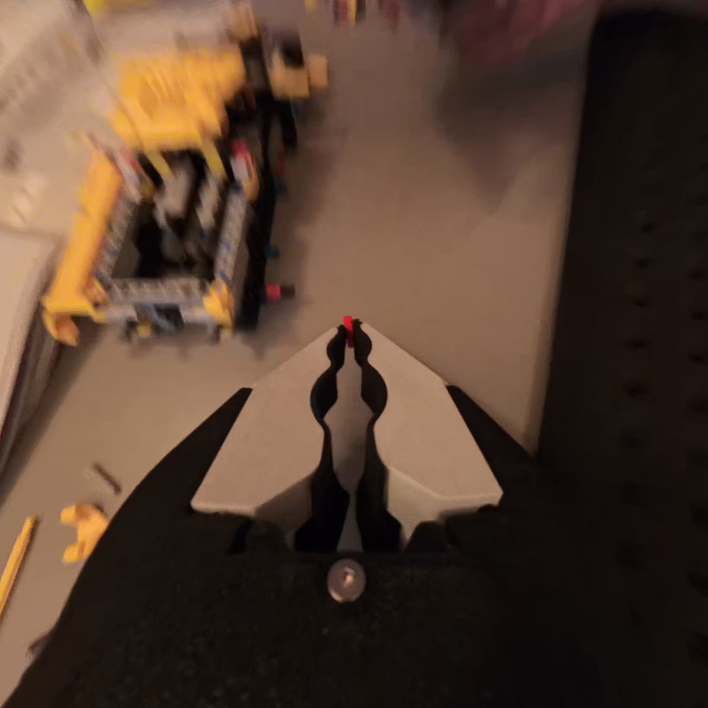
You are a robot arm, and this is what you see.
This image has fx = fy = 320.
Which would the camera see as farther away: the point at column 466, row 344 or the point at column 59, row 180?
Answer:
the point at column 59, row 180
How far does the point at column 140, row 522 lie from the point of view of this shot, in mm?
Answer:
around 61 mm
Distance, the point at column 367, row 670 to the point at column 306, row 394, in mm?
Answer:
around 61 mm
